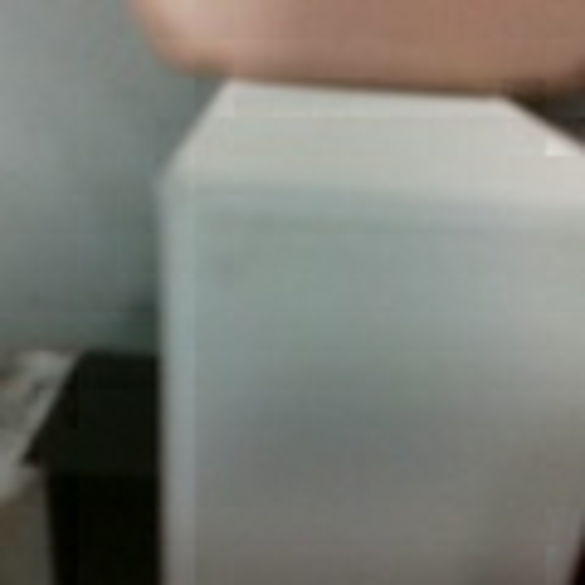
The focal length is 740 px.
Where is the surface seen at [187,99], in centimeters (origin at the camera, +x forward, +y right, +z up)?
(6.9, -1.2, 2.0)

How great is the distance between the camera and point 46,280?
0.232 feet

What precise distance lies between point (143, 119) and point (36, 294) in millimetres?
20

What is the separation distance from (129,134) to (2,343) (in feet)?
0.077

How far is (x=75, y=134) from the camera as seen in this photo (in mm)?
69

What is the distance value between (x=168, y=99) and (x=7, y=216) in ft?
0.061

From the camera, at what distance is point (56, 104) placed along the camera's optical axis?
6.8cm

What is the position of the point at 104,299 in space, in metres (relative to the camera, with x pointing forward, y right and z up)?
(0.072, -0.020, 0.002)

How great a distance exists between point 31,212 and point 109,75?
1.5 centimetres

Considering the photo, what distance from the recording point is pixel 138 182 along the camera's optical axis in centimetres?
7.0

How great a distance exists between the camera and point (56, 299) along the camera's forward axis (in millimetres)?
71

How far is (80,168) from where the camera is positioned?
0.070 metres

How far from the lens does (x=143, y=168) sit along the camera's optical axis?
0.070 m

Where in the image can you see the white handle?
(368, 353)

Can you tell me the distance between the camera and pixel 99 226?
0.071m
